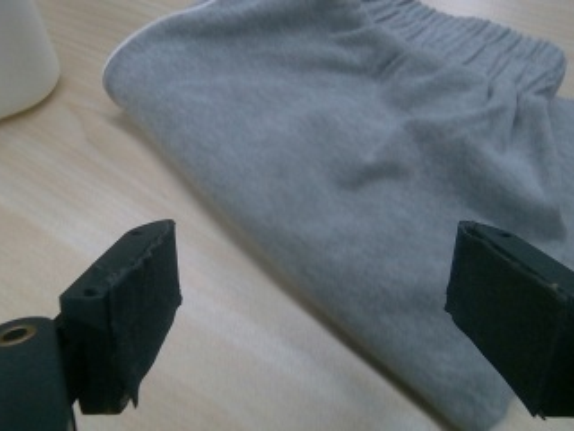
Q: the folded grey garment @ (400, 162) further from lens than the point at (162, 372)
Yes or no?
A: Yes
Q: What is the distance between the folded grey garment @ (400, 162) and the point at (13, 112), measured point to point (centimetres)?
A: Straight line: 21.4 centimetres.
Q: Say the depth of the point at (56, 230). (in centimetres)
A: Maybe 17.7 centimetres.
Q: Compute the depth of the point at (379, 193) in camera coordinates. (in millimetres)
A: Estimated at 181 millimetres.
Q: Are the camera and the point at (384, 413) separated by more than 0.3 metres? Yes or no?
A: No
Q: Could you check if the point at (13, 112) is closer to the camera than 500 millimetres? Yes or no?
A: Yes
